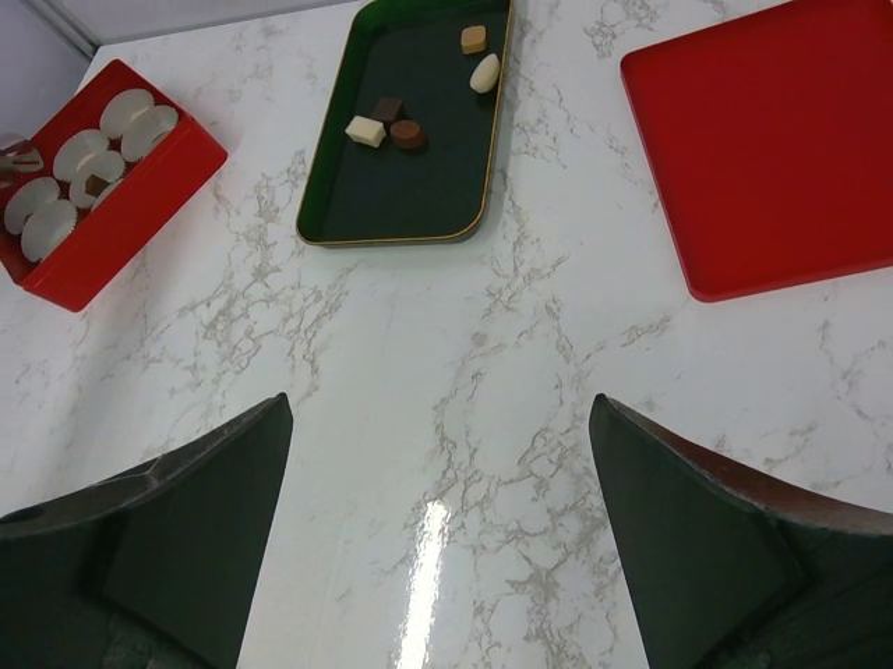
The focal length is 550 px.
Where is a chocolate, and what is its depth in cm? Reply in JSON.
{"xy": [408, 134], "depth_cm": 50.9}
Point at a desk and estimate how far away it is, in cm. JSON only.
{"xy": [417, 349], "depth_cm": 44.2}
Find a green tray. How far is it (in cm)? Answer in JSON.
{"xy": [403, 194], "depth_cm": 50.5}
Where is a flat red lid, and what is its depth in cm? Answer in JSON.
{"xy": [782, 141], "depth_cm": 41.0}
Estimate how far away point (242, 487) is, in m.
0.12
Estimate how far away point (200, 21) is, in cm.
73.7
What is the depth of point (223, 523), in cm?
10.6
